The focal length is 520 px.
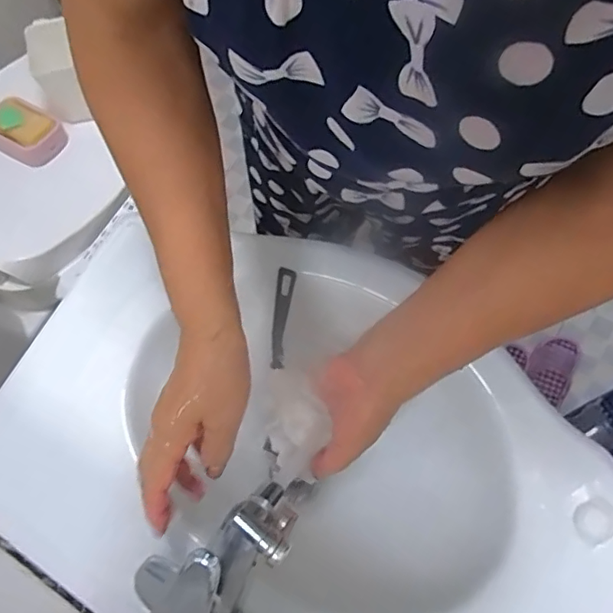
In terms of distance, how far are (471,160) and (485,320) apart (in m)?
0.104

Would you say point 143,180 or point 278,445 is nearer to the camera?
point 143,180

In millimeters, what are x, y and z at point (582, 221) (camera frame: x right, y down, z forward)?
(158, -48, 310)

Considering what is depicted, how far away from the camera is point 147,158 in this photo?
33.0 cm

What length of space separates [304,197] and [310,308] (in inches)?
5.82

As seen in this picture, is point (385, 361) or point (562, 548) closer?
point (385, 361)

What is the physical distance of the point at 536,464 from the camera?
1.546 ft

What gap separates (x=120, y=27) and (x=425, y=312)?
26.2cm

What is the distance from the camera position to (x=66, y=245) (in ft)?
2.671

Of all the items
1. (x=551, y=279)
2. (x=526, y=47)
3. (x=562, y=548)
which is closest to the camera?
(x=526, y=47)

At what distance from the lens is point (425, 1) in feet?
0.810

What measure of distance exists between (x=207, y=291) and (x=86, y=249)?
57.0cm

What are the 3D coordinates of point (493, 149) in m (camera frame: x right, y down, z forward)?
(0.096, -0.080, 0.276)

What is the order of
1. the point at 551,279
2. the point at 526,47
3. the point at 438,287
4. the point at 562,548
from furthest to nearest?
the point at 562,548
the point at 438,287
the point at 551,279
the point at 526,47

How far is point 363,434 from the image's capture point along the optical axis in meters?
0.429

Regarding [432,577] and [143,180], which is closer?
[143,180]

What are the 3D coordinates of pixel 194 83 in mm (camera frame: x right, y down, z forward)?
(-73, -145, 341)

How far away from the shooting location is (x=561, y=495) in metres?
0.457

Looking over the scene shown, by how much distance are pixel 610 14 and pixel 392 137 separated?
0.131 meters

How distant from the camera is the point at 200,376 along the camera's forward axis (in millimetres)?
354

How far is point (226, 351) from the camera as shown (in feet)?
1.161

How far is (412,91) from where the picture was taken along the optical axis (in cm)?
27.6
